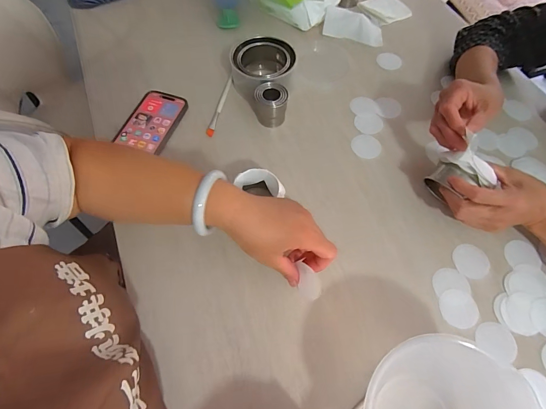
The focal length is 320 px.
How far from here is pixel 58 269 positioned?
0.29m

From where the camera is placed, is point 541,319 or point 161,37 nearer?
point 541,319

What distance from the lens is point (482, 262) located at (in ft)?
1.44

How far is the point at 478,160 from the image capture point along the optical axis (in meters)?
0.41

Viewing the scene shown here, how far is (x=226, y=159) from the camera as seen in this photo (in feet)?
1.67

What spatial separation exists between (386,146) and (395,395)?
0.36 metres

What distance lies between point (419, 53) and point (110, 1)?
67.6 cm

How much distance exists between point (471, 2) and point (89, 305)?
71.37 inches

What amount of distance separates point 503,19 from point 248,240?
0.59 meters

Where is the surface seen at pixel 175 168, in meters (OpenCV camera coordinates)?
(-0.111, -0.042, 0.364)

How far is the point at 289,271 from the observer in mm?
381

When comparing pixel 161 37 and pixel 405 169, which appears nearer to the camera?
pixel 405 169

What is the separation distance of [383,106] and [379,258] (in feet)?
0.93

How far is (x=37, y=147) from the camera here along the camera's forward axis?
1.066 feet

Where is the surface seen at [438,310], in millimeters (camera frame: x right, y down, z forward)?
(209, 135, 404)

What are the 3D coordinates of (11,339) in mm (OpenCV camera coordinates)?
(-192, 99, 234)

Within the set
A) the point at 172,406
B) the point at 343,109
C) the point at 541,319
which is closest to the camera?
the point at 172,406

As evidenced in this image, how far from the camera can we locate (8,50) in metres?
0.88

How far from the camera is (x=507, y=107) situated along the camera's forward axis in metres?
0.57

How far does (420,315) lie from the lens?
15.85 inches

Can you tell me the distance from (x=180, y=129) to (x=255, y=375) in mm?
381

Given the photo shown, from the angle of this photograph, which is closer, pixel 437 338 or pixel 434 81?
pixel 437 338

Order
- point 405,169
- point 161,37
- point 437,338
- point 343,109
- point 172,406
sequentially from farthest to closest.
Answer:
point 161,37
point 343,109
point 405,169
point 172,406
point 437,338
